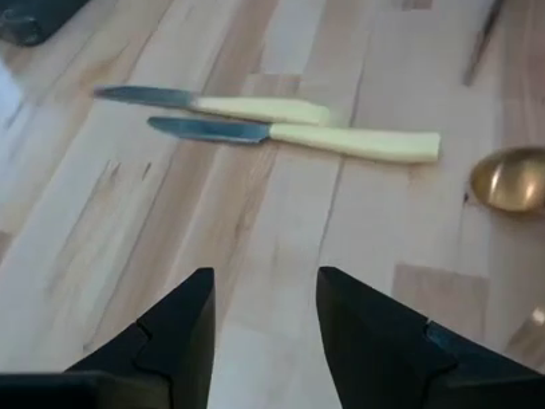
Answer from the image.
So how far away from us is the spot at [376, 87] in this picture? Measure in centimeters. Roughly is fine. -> Somewhere near 33cm.
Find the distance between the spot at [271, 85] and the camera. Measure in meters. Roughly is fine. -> 0.34m from the camera.
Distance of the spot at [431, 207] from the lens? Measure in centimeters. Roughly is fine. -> 27cm, roughly.
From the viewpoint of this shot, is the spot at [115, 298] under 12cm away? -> no
